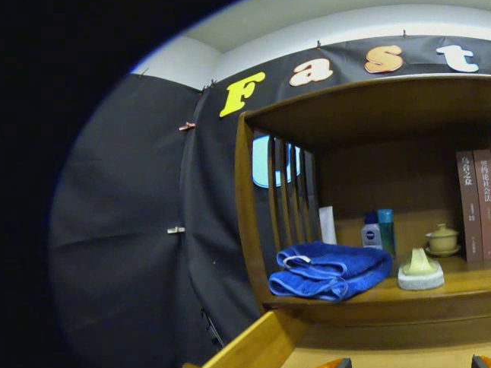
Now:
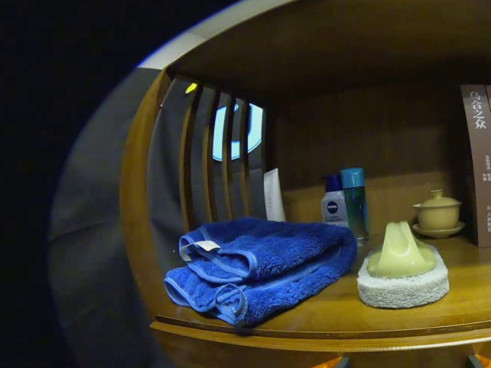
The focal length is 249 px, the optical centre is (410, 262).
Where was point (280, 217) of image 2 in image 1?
[333, 240]
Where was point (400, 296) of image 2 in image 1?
[420, 284]
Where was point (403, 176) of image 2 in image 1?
[419, 212]
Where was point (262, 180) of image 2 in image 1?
[318, 212]
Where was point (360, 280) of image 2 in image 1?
[399, 277]
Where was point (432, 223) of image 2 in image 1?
[438, 247]
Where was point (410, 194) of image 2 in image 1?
[422, 225]
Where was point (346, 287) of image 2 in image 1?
[388, 283]
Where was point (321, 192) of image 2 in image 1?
[361, 223]
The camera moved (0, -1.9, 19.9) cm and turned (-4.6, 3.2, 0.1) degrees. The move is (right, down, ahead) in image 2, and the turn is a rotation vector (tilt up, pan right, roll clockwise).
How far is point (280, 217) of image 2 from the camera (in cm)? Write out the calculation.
In image 1: (333, 240)
Lens distortion: too large to triangulate
Estimated depth ≈ 39.2 cm
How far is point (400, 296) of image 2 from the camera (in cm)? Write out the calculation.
In image 1: (420, 284)
Lens distortion: too large to triangulate
Estimated depth ≈ 17.0 cm
